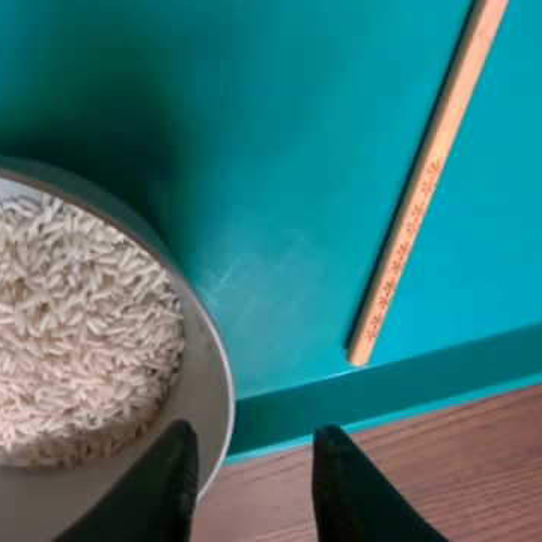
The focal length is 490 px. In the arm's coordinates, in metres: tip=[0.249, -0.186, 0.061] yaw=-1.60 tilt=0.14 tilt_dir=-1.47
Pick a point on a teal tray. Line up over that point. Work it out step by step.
Teal tray: at (237, 107)
Spot straight below the gripper: (240, 368)
Error right in the picture ≈ 0.003 m
Error up in the picture ≈ 0.055 m
Picture right, in the arm's axes = (cos(yaw), sin(yaw)) = (cos(-1.60), sin(-1.60)) = (-0.029, -1.000)
Picture up, in the arm's axes = (-sin(yaw), cos(yaw)) = (1.000, -0.029)
Move = error right × picture right + error up × picture up = 0.003 × (-0.029, -1.000) + 0.055 × (1.000, -0.029) = (0.055, -0.005) m
New position = tip + move = (0.249, -0.186) + (0.055, -0.005) = (0.304, -0.191) m
Distance to move = √(0.055² + (-0.005)²) = 0.055 m
Already lined up (within 0.02 m)? 0.055 ≥ 0.02, so no
